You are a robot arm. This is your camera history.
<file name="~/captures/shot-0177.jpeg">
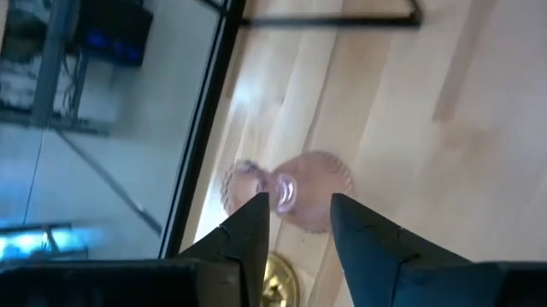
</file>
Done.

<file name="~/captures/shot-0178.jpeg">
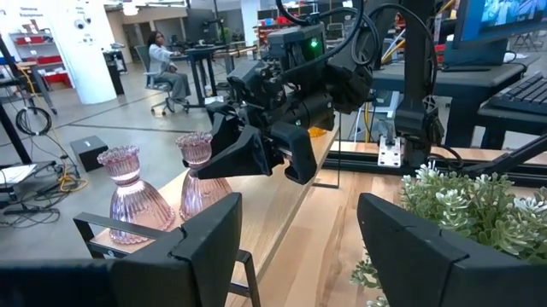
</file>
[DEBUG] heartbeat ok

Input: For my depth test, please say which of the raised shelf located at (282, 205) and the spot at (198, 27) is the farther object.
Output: the spot at (198, 27)
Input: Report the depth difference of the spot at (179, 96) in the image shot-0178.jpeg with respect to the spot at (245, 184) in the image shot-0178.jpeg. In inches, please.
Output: 154 inches
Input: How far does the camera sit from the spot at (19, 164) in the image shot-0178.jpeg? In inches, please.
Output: 107 inches
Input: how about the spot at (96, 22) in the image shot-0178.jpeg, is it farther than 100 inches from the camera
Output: yes
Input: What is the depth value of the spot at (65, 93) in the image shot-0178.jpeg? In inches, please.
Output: 218 inches
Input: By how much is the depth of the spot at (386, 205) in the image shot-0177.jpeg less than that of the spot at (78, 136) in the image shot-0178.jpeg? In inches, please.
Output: 139 inches
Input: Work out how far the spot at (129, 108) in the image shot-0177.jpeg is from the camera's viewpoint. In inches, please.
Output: 91 inches
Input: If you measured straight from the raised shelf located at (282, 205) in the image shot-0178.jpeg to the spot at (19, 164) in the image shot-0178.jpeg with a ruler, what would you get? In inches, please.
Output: 138 inches
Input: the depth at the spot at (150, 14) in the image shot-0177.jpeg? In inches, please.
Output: 88 inches
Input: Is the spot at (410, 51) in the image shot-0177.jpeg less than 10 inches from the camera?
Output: yes
